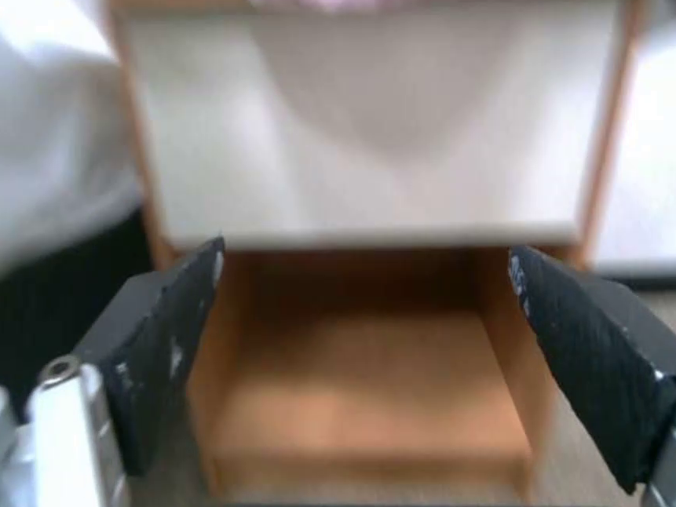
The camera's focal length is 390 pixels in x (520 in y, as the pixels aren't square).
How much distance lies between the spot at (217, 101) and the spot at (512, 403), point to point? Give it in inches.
Approximately 16.7 in.
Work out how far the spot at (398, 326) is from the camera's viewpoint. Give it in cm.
Approximately 58.3 cm.
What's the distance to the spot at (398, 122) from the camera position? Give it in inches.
Looks like 11.5 in.
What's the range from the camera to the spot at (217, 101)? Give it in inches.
It's about 11.4 in away.
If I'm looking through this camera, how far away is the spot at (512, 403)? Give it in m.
The spot at (512, 403) sits about 0.474 m away.
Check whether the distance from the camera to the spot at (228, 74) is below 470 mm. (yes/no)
Yes
